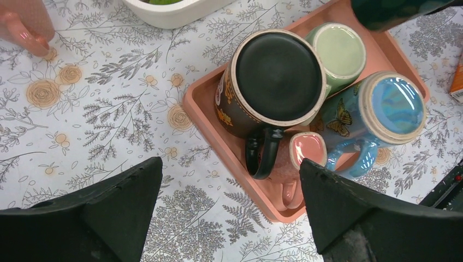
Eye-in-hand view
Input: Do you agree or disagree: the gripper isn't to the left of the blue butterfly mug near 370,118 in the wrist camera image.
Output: Disagree
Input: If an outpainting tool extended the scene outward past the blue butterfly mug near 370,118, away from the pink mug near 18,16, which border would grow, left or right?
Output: Right
